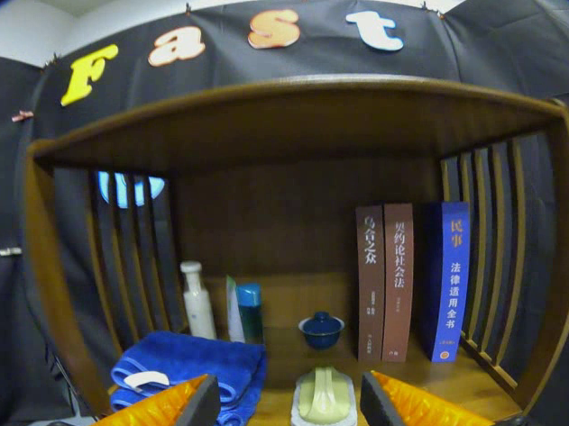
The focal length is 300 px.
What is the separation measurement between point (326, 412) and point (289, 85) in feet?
1.139

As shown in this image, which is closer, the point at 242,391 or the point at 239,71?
the point at 242,391

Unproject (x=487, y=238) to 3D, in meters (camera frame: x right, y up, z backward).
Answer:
(0.308, -0.030, -0.374)

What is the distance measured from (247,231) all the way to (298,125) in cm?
30.3

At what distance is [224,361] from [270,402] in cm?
8.6

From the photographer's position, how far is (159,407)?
88mm

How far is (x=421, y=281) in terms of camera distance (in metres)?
0.447

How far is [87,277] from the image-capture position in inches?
36.59

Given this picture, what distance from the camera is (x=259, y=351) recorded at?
35.8 centimetres

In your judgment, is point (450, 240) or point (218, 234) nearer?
point (450, 240)

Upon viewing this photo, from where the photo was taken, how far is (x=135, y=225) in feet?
1.445

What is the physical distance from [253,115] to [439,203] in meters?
0.265

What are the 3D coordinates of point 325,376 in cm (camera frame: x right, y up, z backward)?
(4.6, -20.7, -27.8)

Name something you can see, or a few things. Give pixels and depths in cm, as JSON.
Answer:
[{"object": "top shelf", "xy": [295, 112], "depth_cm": 26.6}, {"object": "teal-capped tube", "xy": [248, 312], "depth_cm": 43.6}, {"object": "small dark blue lidded bowl", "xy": [321, 330], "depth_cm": 43.2}, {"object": "white bottle", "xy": [198, 301], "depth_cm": 45.0}]

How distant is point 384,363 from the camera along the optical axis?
1.207 feet

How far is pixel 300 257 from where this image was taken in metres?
0.545

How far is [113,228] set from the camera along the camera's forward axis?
384mm

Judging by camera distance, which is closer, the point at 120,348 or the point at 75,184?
the point at 120,348
